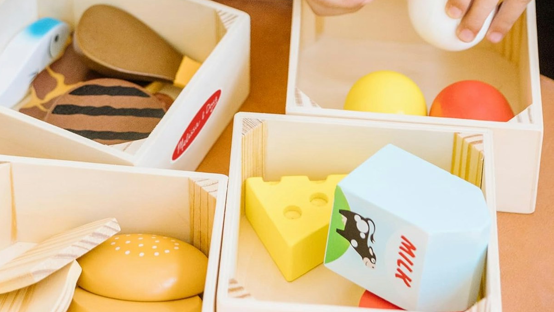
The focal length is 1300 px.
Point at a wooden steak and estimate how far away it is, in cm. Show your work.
Location: (107, 111)
Endpoints: (49, 109), (164, 112)
Size in the image = sqrt((164 - 49)**2 + (112 - 109)**2) = 115 px
True size ~ 5.9 cm
Depth = focal length * true size / size in the image = 1300 * 5.9 / 115 = 66.7 cm
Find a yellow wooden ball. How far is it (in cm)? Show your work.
Location: (386, 95)
Endpoints: (348, 92), (425, 99)
Size in the image = sqrt((425 - 348)**2 + (99 - 92)**2) = 77 px
True size ~ 3.8 cm
Depth = focal length * true size / size in the image = 1300 * 3.8 / 77 = 64.2 cm
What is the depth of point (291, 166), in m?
0.631
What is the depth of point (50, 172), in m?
0.597
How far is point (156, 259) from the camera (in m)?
0.576
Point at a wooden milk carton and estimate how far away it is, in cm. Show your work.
Location: (409, 232)
Endpoints: (341, 180), (480, 286)
Size in the image = sqrt((480 - 341)**2 + (286 - 180)**2) = 175 px
True size ~ 7.5 cm
Depth = focal length * true size / size in the image = 1300 * 7.5 / 175 = 55.7 cm
